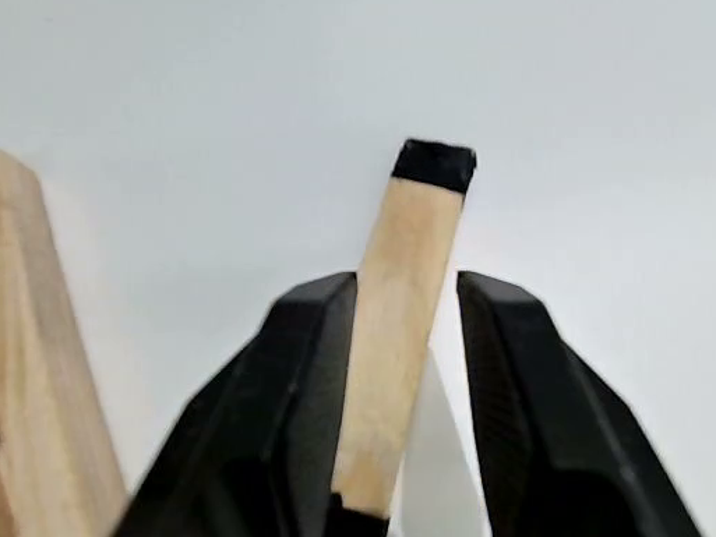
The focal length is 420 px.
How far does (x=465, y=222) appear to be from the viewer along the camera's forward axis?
144 mm

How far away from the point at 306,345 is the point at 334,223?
0.288 ft

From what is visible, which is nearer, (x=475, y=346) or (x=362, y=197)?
(x=475, y=346)

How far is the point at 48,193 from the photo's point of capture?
17.1 cm

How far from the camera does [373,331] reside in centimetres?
12.6

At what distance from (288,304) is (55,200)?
141 mm

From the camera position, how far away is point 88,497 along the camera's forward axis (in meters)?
0.12

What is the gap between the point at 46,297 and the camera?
0.14 meters

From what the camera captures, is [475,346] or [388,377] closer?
[475,346]

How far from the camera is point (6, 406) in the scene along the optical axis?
12.5cm

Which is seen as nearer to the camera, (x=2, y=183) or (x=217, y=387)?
(x=217, y=387)

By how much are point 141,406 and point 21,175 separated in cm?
10.6

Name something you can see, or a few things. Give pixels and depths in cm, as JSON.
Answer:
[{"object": "short crossbar", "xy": [413, 229], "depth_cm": 13.9}]

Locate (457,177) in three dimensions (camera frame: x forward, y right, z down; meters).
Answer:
(0.146, 0.035, -0.032)

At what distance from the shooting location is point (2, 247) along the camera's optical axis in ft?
0.49

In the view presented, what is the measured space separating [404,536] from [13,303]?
0.437 ft

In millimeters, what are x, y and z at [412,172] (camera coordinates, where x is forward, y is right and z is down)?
(148, 19, -34)

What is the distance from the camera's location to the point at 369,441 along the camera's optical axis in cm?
11.3
